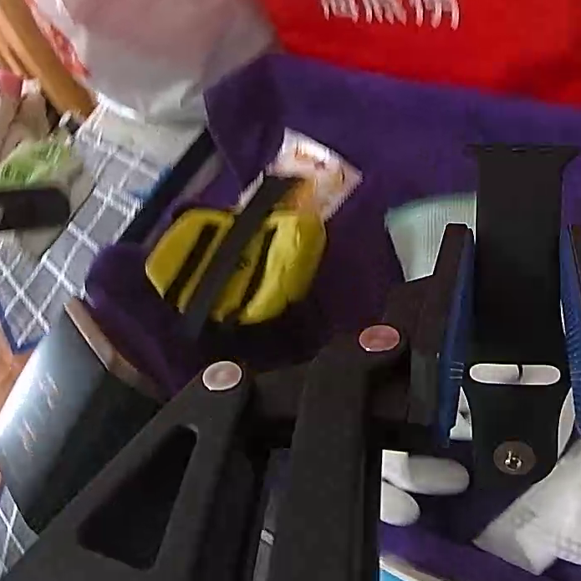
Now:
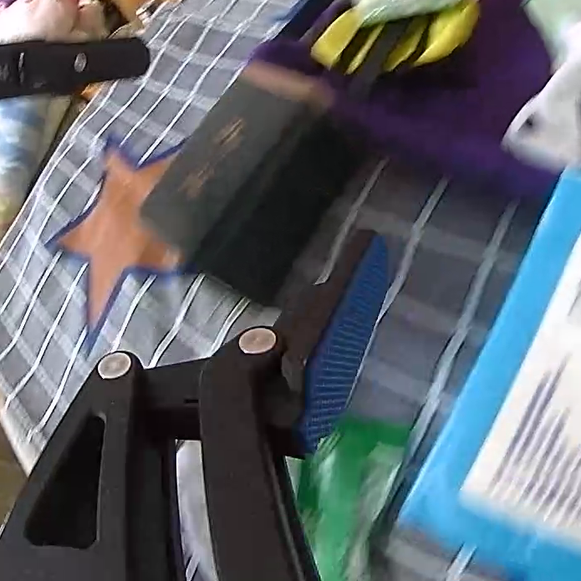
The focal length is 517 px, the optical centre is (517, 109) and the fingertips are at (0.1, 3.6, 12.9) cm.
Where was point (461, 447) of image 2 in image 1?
out of view
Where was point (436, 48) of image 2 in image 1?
[266, 299]
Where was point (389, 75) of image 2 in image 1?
[218, 325]
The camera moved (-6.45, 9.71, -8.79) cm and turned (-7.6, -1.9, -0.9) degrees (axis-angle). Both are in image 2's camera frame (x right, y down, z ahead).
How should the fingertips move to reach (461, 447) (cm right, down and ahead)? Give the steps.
Same point in image 1: out of view, so can't triangulate
Depth by eye ≈ 15.1 cm
Right of the camera ≈ -2.0 cm
Down from the camera ≈ 11.8 cm
From the fingertips = (right, down, depth) - fingertips = (-2.0, 11.8, 15.1) - (0.1, 3.6, 12.9) = (-2.1, 8.2, 2.2) cm
Between the fingers? no
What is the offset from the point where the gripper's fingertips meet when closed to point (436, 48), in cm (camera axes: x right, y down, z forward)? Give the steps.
Same point in image 1: (266, 299)
Lens distortion: too large to triangulate
Depth by eye ≈ 30.7 cm
Right of the camera = (x - centre x) * depth / focal length = (436 - 517) * 30.7 / 517 = -4.8 cm
Down from the camera = (y - centre y) * depth / focal length = (48 - 109) * 30.7 / 517 = -3.6 cm
From the fingertips = (right, down, depth) - fingertips = (-4.8, -3.6, 30.7) - (0.1, 3.6, 12.9) = (-4.9, -7.2, 17.8) cm
Between the fingers? no
